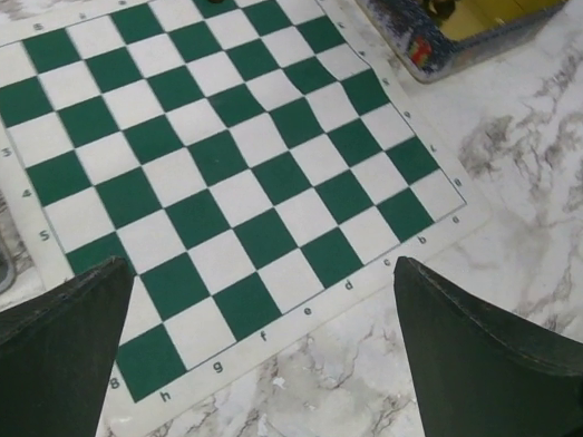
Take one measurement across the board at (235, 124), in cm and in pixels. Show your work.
Real size ≈ 33.4 cm
Opposite edges: (29, 251), (366, 44)
Size in pixels = √((366 - 29)² + (251 - 44)²) = 395 px
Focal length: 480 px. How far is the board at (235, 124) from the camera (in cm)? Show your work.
Distance = focal length × real size / size in pixels = 480 × 33.4 / 395 = 40.6 cm
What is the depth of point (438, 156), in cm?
42.0
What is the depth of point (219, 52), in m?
0.420
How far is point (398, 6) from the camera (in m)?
0.426
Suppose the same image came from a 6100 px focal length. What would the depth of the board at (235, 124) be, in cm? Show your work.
Distance = focal length × real size / size in pixels = 6100 × 33.4 / 395 = 515.8 cm
